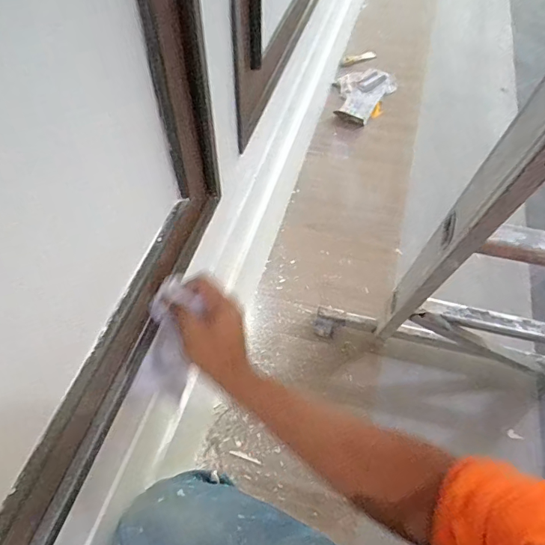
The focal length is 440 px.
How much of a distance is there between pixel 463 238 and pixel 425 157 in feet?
3.092

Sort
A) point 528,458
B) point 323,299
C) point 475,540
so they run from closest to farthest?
point 475,540, point 528,458, point 323,299

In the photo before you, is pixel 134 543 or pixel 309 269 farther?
pixel 309 269

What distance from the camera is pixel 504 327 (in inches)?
26.98

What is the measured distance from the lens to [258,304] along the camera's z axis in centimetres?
98.2

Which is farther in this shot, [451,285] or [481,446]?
[451,285]

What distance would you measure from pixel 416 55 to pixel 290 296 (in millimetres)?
1027

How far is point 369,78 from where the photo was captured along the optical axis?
1.403m

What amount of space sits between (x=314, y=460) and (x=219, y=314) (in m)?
0.171

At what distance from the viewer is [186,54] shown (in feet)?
1.437

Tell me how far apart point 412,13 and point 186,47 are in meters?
1.682

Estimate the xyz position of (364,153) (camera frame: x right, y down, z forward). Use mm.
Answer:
(261, -337, 1253)

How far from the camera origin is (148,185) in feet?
1.443

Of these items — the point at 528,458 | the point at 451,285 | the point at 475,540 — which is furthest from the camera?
the point at 451,285

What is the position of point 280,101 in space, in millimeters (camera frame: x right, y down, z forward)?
(16, -355, 922)

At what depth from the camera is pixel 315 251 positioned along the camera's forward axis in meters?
1.061

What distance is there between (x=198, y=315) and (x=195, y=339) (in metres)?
0.034

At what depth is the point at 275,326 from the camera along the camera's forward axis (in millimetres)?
952

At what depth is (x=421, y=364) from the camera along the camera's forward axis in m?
0.869

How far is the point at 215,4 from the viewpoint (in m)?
0.504

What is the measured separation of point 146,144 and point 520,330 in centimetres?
60.0

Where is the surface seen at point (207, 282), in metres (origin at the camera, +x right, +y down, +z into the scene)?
(-0.072, 0.011, 0.491)

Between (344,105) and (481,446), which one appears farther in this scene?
(344,105)
